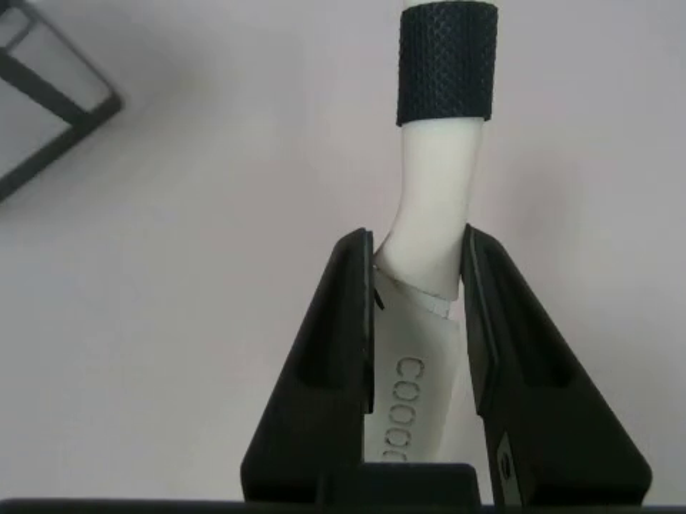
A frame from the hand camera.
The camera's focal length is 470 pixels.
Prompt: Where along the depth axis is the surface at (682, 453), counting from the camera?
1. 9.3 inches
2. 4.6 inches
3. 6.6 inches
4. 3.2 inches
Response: 1

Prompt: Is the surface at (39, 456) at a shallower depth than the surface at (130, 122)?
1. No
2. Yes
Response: 2

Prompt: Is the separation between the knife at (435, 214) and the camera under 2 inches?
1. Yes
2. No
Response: 2

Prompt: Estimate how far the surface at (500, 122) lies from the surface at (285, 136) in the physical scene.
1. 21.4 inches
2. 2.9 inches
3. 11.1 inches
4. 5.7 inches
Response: 4

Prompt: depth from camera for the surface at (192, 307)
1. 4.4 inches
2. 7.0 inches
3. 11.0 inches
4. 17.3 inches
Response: 3

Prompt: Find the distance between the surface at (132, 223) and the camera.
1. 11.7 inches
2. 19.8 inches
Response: 1

